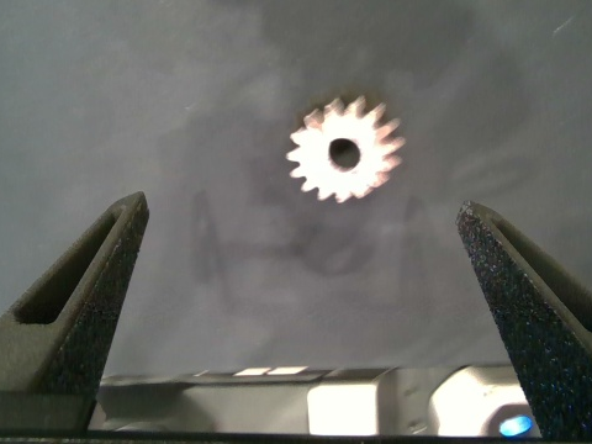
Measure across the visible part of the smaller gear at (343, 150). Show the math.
Actual size ~ 3.8 cm
Edges: (302, 177), (387, 122)
Size in the image = sqrt((387 - 302)**2 + (177 - 122)**2) = 101 px
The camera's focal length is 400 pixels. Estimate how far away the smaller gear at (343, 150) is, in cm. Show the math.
Distance = focal length * actual size / size in the image = 400 * 3.8 / 101 = 15.0 cm
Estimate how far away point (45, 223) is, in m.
0.211
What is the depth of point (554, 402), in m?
0.082
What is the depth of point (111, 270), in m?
0.096
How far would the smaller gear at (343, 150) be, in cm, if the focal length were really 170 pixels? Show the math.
Distance = focal length * actual size / size in the image = 170 * 3.8 / 101 = 6.4 cm
